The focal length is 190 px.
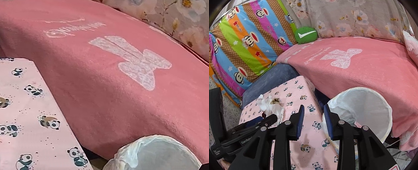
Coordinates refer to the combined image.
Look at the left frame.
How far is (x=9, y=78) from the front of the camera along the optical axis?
14.45 inches

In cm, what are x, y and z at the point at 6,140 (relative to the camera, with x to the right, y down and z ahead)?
(-14.6, 8.1, 25.3)

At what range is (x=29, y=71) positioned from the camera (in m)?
0.414

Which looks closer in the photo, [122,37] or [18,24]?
[18,24]

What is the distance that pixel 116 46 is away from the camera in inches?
22.62

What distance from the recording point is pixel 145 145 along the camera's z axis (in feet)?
1.158

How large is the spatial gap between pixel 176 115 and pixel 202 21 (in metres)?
0.668

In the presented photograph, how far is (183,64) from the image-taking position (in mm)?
712

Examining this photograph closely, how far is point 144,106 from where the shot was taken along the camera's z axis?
42.0 cm

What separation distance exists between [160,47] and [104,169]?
0.570 meters

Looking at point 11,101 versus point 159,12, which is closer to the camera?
point 11,101

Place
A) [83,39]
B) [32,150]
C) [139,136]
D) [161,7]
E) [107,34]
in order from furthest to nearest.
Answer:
1. [161,7]
2. [107,34]
3. [83,39]
4. [139,136]
5. [32,150]

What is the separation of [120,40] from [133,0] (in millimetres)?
508

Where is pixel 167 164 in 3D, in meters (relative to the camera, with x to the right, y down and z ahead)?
(0.153, 0.171, 0.404)

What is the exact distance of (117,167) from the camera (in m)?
0.278

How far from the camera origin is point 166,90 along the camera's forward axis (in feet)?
1.606

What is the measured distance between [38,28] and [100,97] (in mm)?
268

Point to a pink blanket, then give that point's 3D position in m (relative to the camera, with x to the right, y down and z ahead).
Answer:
[118,83], at (0.031, -0.005, 0.439)
